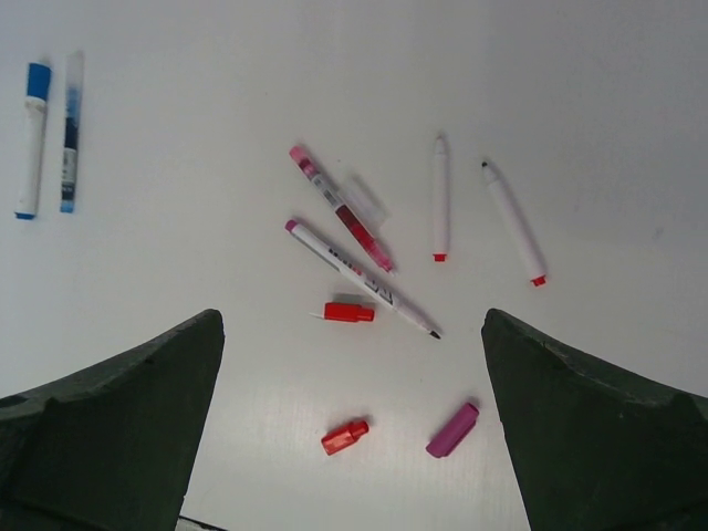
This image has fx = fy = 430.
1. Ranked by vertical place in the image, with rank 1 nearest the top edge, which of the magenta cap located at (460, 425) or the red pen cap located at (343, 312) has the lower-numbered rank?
the red pen cap
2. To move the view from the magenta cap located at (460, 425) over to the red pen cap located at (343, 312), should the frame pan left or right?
left
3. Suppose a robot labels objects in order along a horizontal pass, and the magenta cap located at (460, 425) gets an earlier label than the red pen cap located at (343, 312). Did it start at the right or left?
right
